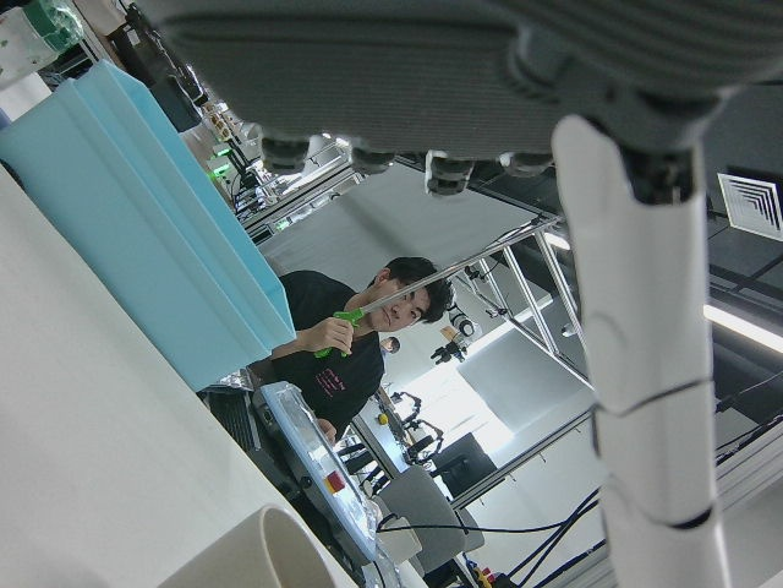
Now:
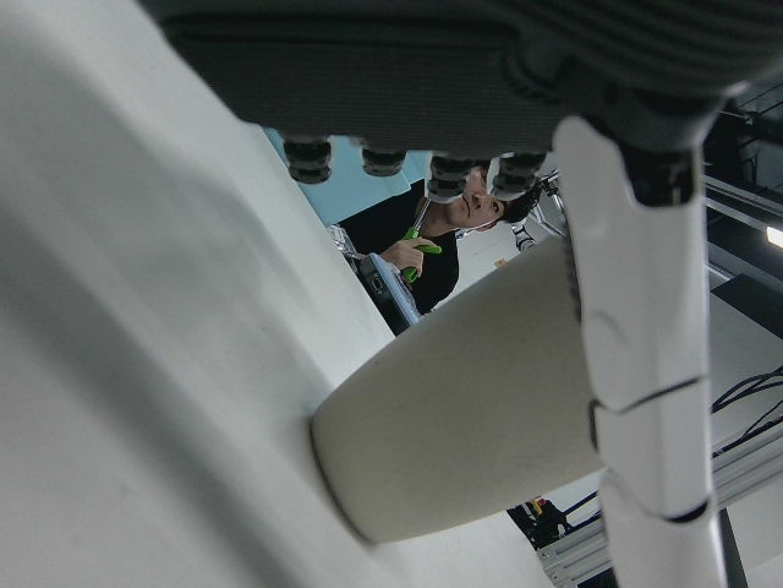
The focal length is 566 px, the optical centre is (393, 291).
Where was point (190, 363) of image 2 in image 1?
out of view
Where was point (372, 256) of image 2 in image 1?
[263, 390]
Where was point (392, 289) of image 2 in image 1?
[281, 423]
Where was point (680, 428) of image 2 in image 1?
moved
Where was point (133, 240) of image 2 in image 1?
out of view
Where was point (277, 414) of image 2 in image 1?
out of view
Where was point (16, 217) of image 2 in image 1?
out of view
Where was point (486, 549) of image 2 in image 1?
out of view
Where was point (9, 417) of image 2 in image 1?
out of view
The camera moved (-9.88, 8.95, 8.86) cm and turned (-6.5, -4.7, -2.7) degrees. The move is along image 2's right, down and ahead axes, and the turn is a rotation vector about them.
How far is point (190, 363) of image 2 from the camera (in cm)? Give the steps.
Match in image 1: out of view, so can't triangulate
Estimated depth: about 14.1 cm
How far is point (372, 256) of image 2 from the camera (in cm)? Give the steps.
Match in image 1: (263, 390)
Lens distortion: small
Corrected for the turn = (263, 390) rotated by (6.5, 4.7, 2.7) degrees = (310, 319)
Parallax in y = 319 - 256 = 63 px
Pixels from centre = 319 - 291 = 28 px
Depth = (focal length * move down - pixels from centre * move ahead) / parallax = (566 * 8.95 - 28 * 8.86) / 63 = (5065.7 - 248.08) / 63 = 4817.62 / 63 = 76.5 cm
